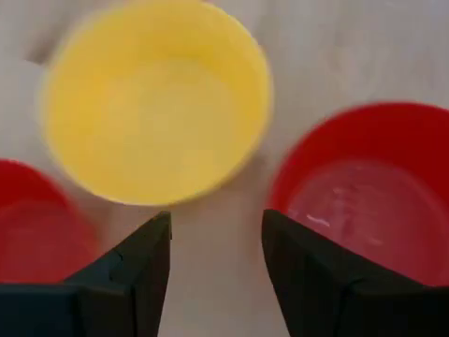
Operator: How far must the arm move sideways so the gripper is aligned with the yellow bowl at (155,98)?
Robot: 1.2 inches to the left
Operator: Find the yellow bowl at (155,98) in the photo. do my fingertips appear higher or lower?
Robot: lower
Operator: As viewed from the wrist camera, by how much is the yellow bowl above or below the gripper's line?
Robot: 1.2 inches up
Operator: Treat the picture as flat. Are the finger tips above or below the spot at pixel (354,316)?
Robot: above
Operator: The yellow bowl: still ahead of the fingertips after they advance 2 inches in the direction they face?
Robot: yes
